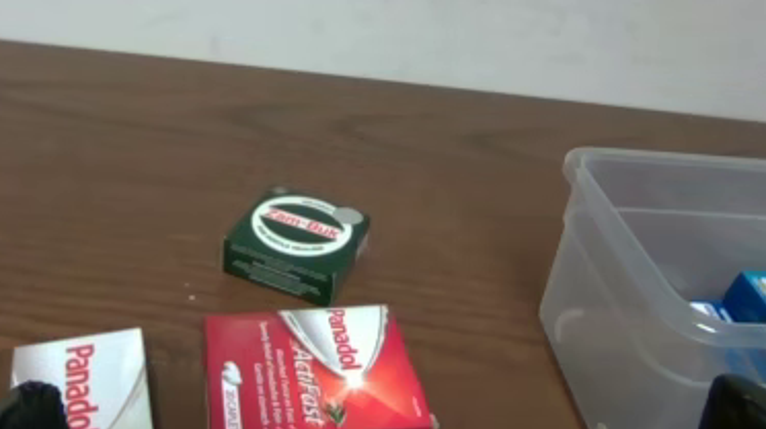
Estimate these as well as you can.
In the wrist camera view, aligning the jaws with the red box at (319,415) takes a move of 19mm to the left and 126mm down.
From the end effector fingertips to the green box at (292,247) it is 264mm.
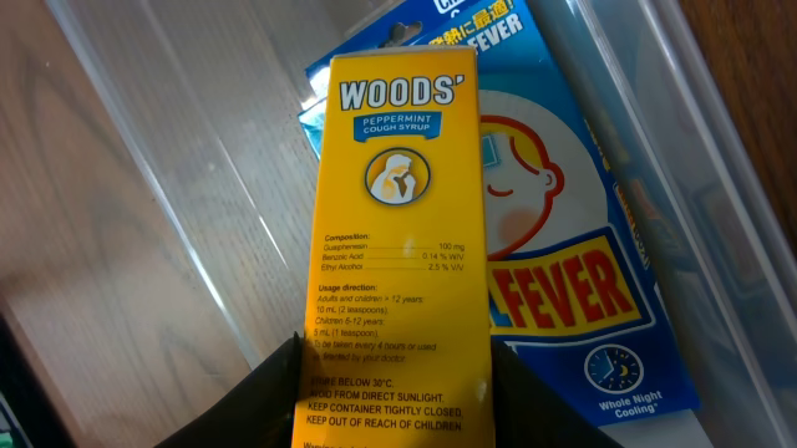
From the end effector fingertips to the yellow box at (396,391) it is 15mm.
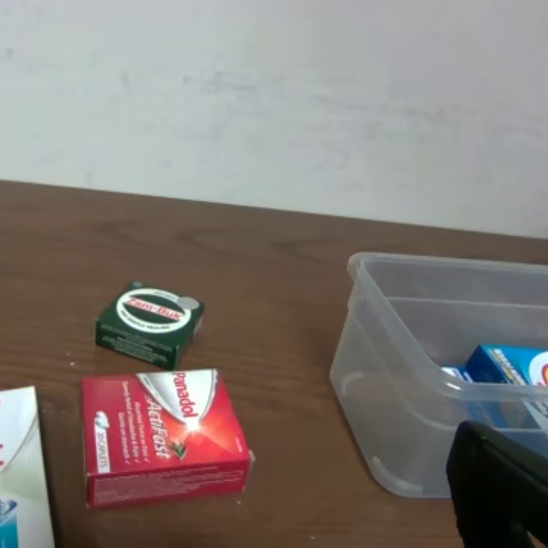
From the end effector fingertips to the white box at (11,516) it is 169mm.
